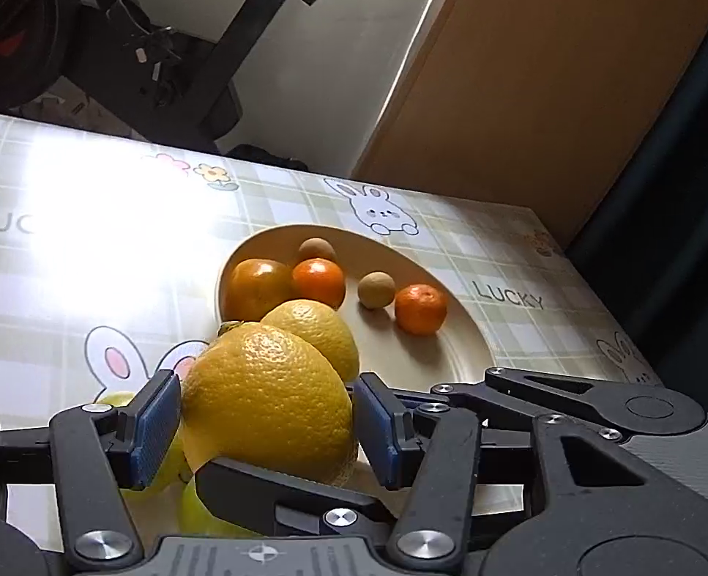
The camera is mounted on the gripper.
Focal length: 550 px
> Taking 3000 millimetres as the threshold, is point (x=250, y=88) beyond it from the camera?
No
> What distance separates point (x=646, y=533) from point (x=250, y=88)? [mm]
1347 millimetres
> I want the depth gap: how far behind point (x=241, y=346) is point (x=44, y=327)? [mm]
100 millimetres
